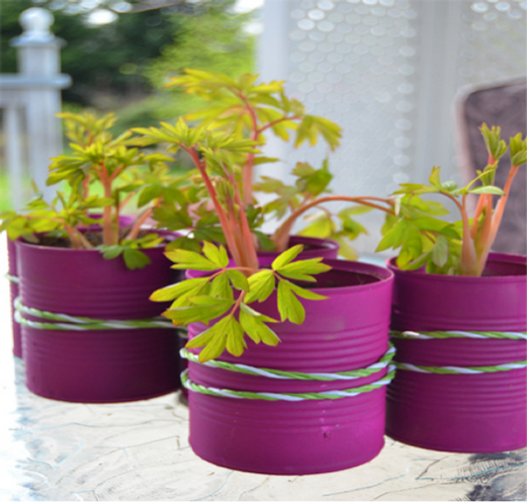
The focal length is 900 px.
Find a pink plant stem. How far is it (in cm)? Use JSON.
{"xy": [217, 205], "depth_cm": 40.6}
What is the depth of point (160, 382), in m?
0.490
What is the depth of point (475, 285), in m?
0.405
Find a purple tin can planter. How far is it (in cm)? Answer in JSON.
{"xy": [302, 351], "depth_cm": 38.3}
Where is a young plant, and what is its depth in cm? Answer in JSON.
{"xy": [242, 154], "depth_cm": 48.9}
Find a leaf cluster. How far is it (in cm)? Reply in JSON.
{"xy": [237, 297], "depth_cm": 38.2}
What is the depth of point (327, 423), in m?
0.390
